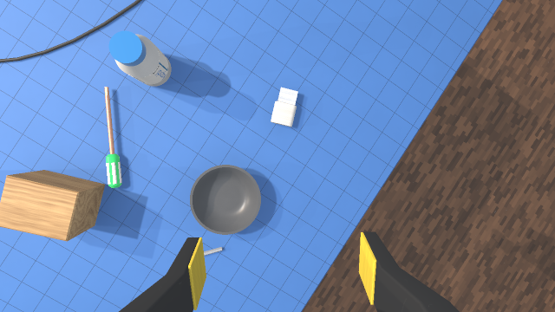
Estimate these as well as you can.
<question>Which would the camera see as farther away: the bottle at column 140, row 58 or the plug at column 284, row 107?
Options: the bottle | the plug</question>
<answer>the plug</answer>
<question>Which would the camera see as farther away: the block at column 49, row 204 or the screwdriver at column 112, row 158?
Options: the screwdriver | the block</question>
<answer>the screwdriver</answer>
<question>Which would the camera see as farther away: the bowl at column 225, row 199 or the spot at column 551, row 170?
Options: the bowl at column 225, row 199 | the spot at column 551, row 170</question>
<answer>the spot at column 551, row 170</answer>
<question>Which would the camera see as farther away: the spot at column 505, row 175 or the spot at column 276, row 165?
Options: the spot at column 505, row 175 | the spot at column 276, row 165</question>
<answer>the spot at column 505, row 175</answer>
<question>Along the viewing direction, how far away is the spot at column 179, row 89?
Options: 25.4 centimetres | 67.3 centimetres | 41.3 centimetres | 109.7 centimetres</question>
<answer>41.3 centimetres</answer>
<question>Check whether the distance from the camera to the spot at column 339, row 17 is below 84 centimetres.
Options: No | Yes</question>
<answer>Yes</answer>
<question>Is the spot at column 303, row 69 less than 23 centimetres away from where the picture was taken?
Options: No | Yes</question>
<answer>No</answer>
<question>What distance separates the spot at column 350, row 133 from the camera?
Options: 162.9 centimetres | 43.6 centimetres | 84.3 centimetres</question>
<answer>43.6 centimetres</answer>
